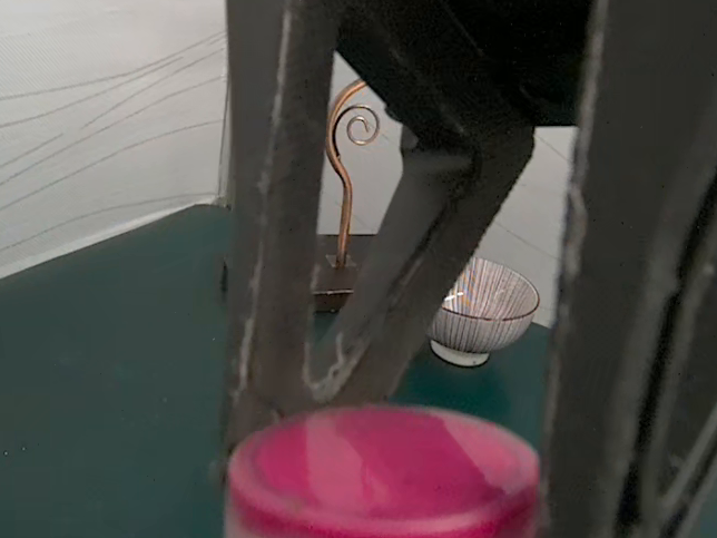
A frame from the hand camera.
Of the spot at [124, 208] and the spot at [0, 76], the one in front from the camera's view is the spot at [0, 76].
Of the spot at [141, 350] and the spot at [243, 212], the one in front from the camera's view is the spot at [243, 212].
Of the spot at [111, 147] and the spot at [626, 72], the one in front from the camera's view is the spot at [626, 72].
